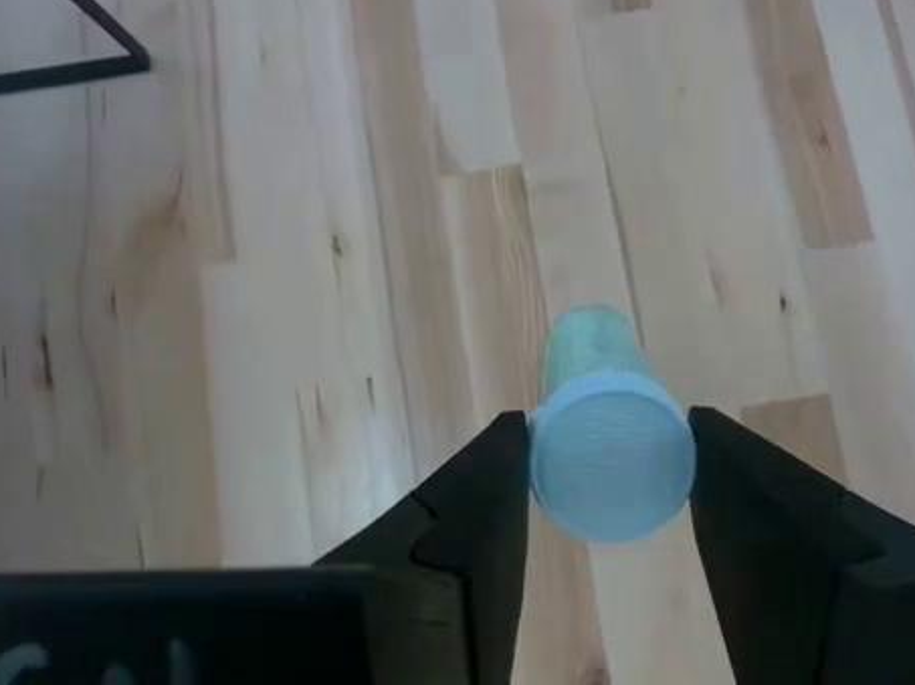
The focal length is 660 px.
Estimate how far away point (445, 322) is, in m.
0.336
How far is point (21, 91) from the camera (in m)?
0.354
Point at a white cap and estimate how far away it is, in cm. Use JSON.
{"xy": [611, 429], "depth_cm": 9.8}
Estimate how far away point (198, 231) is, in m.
0.343
